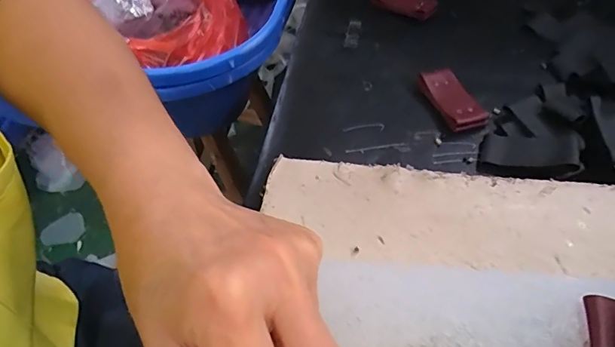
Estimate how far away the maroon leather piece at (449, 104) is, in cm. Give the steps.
Edges: (424, 72), (475, 128)
True size ≈ 6.0 cm
Size in pixels = √((475 − 424)² + (128 − 72)²) = 76 px
Focal length ≈ 450 px
Depth = focal length × true size ÷ size in pixels = 450 × 6.0 ÷ 76 = 35.5 cm
